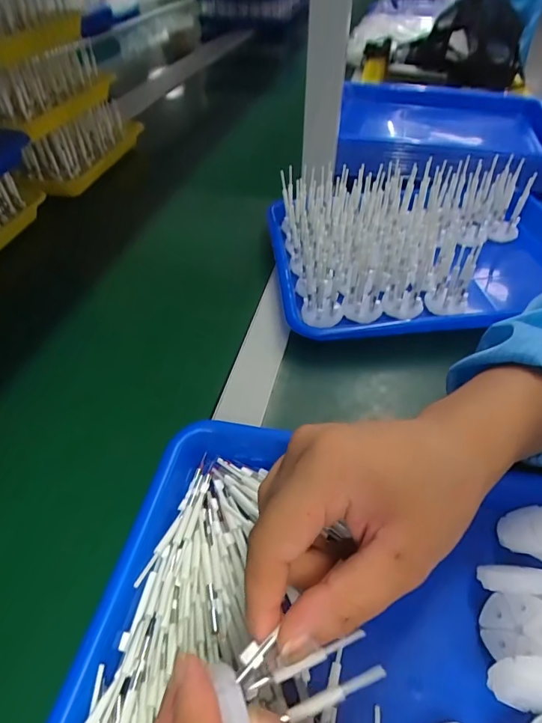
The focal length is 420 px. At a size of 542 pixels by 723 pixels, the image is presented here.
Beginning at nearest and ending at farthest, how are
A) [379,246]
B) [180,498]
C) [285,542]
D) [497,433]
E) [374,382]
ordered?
1. [285,542]
2. [497,433]
3. [180,498]
4. [374,382]
5. [379,246]

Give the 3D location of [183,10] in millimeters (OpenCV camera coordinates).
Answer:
(-356, -1434, 1731)

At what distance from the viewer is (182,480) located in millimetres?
289

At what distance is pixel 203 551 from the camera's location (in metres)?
0.252

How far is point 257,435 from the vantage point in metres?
0.296

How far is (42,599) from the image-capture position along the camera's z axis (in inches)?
27.92

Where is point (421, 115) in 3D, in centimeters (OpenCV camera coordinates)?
(24.3, -39.8, 68.6)

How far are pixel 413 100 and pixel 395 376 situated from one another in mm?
551

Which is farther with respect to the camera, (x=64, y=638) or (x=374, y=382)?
(x=64, y=638)

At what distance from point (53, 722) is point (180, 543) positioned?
94 mm

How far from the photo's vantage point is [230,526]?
261 mm

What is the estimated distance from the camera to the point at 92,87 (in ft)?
2.041

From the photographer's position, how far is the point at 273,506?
0.180m

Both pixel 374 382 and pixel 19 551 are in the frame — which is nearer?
pixel 374 382

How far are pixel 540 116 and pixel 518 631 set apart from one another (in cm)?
78.8

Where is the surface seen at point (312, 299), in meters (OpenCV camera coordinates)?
(0.039, -0.058, 0.400)

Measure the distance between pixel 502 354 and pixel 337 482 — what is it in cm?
15.3

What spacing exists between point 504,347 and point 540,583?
132 millimetres

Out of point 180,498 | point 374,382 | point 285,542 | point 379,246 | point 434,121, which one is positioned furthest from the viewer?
point 434,121

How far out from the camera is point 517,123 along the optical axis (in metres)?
0.689

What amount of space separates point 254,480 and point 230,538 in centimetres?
4.0

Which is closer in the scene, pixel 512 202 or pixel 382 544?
pixel 382 544

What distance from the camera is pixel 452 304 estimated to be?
0.404 m
